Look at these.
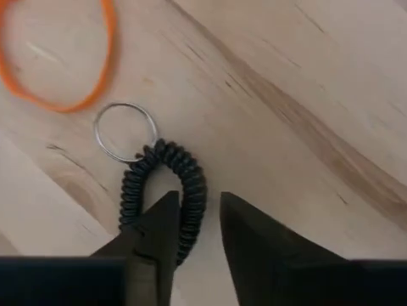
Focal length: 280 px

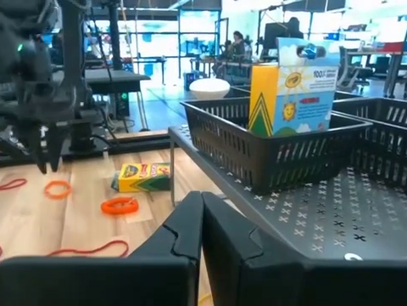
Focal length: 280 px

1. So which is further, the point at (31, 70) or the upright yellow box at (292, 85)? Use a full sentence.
As for the point at (31, 70) and the upright yellow box at (292, 85), the farther away is the point at (31, 70).
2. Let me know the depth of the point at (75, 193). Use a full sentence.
The point at (75, 193) lies at roughly 19.3 in from the camera.
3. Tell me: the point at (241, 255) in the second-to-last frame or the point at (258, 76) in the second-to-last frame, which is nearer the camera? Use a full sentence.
In the comparison between the point at (241, 255) in the second-to-last frame and the point at (258, 76) in the second-to-last frame, the closer to the camera is the point at (241, 255) in the second-to-last frame.
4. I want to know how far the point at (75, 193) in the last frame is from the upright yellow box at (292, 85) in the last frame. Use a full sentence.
Measured in 3D, the distance from the point at (75, 193) in the last frame to the upright yellow box at (292, 85) in the last frame is 17.0 in.
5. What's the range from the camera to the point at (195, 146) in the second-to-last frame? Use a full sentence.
In camera coordinates, the point at (195, 146) in the second-to-last frame has a depth of 4.3 in.
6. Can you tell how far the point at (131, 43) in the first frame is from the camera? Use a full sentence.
Looking through the camera, the point at (131, 43) in the first frame is about 4.2 in away.
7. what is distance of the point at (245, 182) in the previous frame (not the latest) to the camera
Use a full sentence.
The camera sees the point at (245, 182) in the previous frame (not the latest) at a depth of 4.3 in.
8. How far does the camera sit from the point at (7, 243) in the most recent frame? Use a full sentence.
The camera is separated from the point at (7, 243) in the most recent frame by 13.9 in.
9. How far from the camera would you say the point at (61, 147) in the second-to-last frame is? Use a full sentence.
The point at (61, 147) in the second-to-last frame lies at roughly 4.6 in from the camera.
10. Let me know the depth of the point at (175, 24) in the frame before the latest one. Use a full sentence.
The z-distance from the camera to the point at (175, 24) in the frame before the latest one is 4.1 in.
